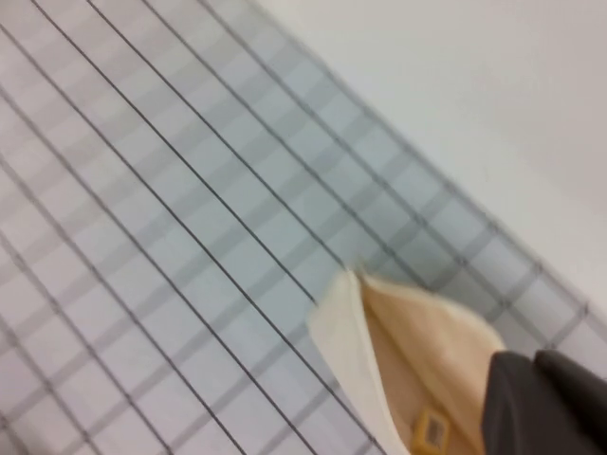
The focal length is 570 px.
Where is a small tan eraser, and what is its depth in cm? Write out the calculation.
Position in the image: (429, 431)
Opposite edges: (413, 430), (450, 430)
Size in the image = 450 − 413 = 37 px
True size ≈ 2.7 cm
Distance = focal length × true size ÷ size in the image = 570 × 2.7 ÷ 37 = 41.6 cm
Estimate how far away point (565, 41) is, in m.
0.355
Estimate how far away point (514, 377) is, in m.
0.102
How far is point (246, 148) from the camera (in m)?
0.537
